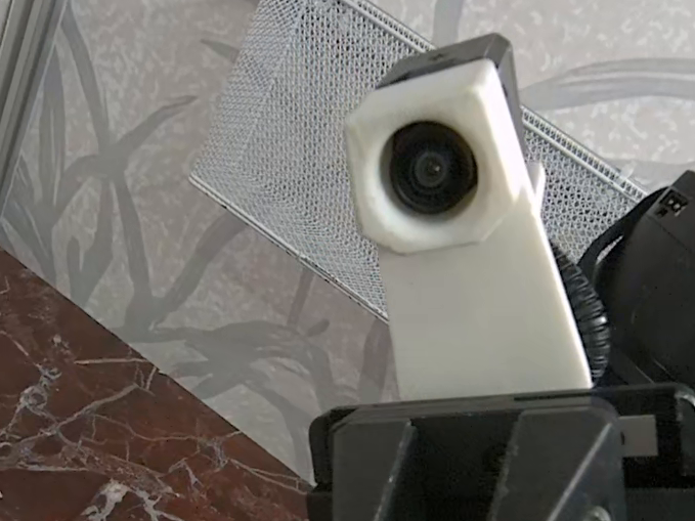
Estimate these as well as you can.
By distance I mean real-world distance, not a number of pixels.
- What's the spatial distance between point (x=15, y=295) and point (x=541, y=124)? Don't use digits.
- Twenty inches
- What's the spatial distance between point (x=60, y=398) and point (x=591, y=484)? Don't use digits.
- Twenty-one inches
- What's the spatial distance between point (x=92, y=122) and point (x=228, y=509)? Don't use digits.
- Sixteen inches
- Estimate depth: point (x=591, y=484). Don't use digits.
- Five inches
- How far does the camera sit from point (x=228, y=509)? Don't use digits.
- Twenty-three inches
